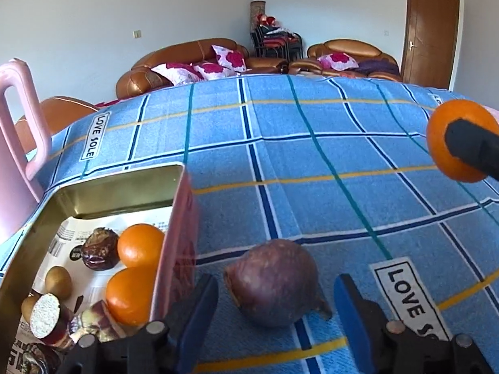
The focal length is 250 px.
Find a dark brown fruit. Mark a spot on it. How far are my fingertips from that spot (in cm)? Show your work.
Where the fingertips would meet: pixel (274, 280), depth ≈ 13.1 cm
Dark brown fruit: pixel (271, 283), depth ≈ 11.5 cm
Forward = object depth − fingertip depth = 11.5 − 13.1 = -1.6 cm
Right of the fingertips ≈ -0.1 cm
Down from the fingertips ≈ -0.3 cm
Straight-line distance = √(forward² + right² + down²) = √((-1.6)² + (-0.1)² + (-0.3)²) = 1.6 cm
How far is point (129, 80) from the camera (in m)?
1.727
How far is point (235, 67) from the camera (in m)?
2.458
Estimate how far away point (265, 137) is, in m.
0.287
